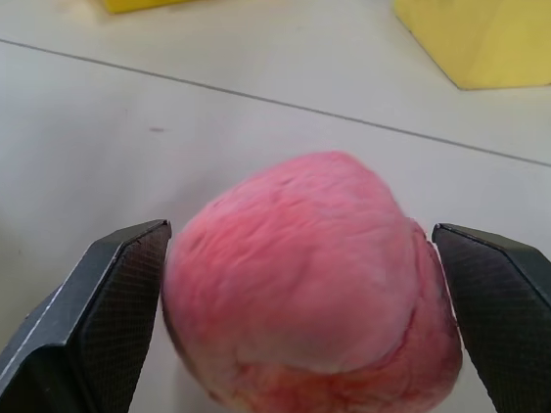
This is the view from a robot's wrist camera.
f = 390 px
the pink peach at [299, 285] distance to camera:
6.5 cm
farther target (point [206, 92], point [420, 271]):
Point [206, 92]
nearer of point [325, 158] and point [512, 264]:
Point [512, 264]
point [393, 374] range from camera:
7.1 cm
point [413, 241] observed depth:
8.3 cm
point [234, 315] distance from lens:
6.7 cm
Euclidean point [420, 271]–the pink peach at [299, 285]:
3.1 cm
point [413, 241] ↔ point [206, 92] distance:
15.6 cm
